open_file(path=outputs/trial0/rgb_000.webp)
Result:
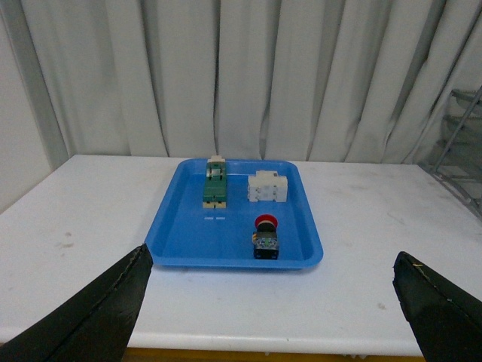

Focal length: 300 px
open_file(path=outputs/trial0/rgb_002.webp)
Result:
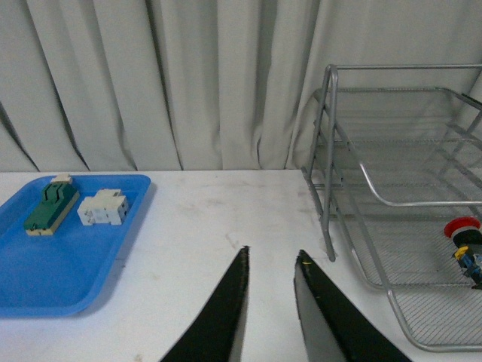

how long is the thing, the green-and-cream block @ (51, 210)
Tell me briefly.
124 millimetres.
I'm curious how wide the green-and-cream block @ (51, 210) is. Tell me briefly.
roughly 54 millimetres
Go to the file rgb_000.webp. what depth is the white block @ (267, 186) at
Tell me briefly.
574 millimetres, roughly.
